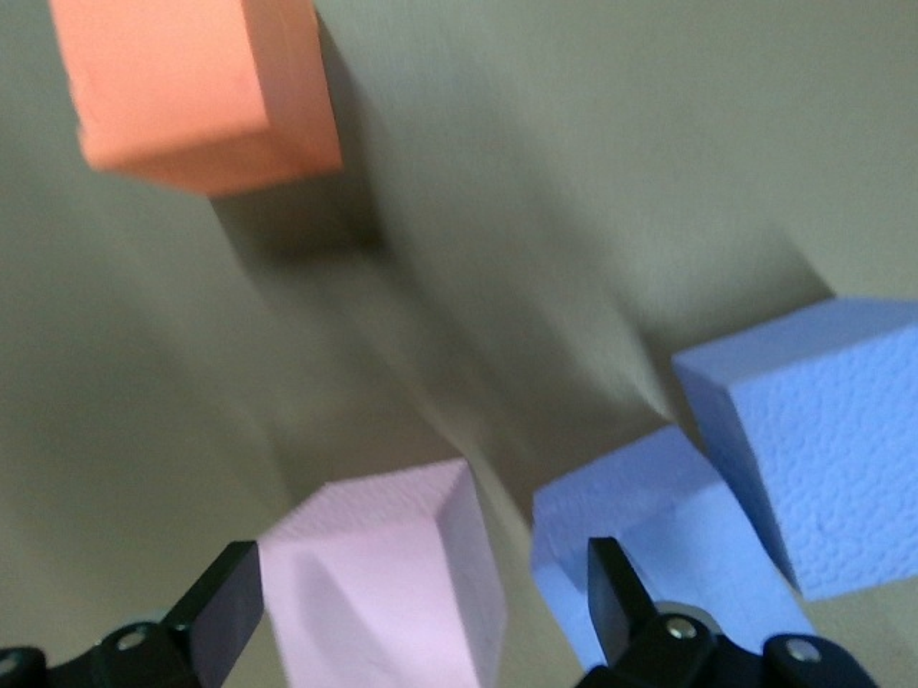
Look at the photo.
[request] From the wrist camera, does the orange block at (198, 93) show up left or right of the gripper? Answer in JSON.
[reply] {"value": "left"}
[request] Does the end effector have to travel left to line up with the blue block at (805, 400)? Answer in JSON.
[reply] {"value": false}
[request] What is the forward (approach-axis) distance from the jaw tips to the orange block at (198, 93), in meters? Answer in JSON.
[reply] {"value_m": 0.009}
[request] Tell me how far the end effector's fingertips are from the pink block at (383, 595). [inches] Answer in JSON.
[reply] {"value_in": 0.7}
